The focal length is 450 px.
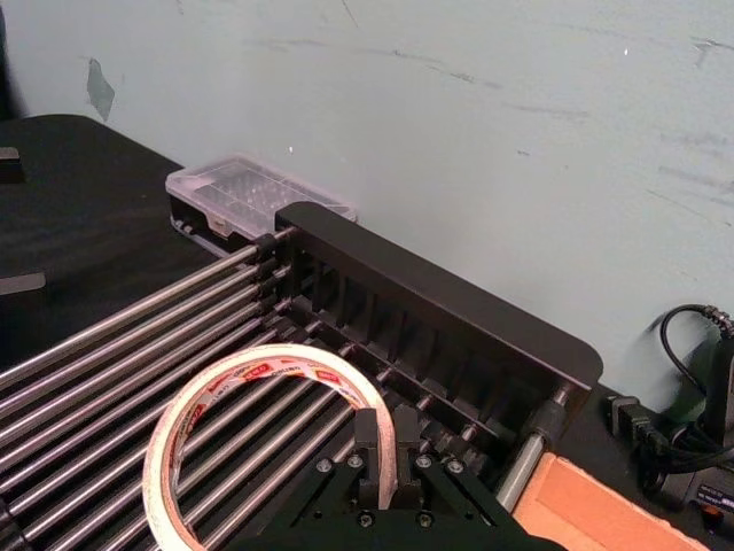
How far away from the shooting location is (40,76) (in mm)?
680

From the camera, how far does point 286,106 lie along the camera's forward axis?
400 millimetres

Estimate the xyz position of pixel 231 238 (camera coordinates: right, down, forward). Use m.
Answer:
(-0.114, -0.036, 0.371)

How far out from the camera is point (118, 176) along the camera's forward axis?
19.76 inches

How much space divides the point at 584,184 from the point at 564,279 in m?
0.069

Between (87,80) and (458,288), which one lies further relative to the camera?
(87,80)

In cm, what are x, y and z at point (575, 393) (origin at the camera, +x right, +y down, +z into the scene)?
(9.7, 5.2, 21.3)

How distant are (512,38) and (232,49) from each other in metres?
0.264

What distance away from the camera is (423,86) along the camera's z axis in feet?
1.023

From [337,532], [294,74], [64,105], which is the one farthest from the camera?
[64,105]

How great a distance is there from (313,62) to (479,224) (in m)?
0.186

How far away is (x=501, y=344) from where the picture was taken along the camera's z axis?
22.9cm

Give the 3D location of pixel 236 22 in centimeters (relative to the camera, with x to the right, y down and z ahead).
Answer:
(-11.6, -22.7, 39.2)

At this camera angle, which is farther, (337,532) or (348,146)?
(348,146)

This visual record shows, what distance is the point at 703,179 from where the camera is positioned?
0.775ft

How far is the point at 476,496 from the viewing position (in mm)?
143

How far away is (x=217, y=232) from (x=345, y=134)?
5.33 inches

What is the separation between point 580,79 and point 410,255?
0.137 meters

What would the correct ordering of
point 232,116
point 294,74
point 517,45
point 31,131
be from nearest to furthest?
1. point 517,45
2. point 294,74
3. point 232,116
4. point 31,131

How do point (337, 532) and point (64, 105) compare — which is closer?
point (337, 532)

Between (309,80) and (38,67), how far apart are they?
1.838 feet

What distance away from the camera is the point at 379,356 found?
0.986 feet

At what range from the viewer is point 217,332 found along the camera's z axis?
0.960 feet
